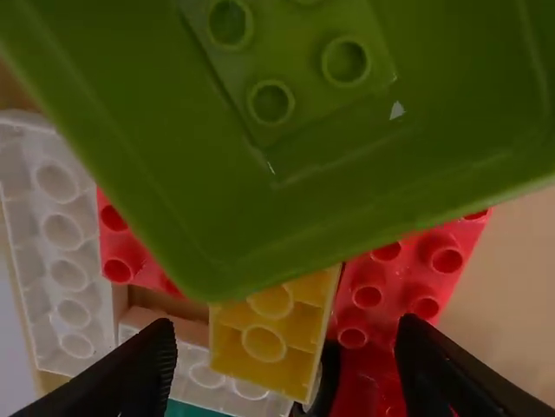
If the photo were rotated 180 degrees, would the small yellow block near (264, 339) be to the right or left of the white block near (61, 234)?
Answer: left
Should a rope on the white block near (61, 234) be pulled leftwards to centre it in the frame?
Answer: no
If the image is revealed gradually from the bottom up, which of the white block near (61, 234) or the small yellow block near (264, 339) appears last?
Answer: the white block
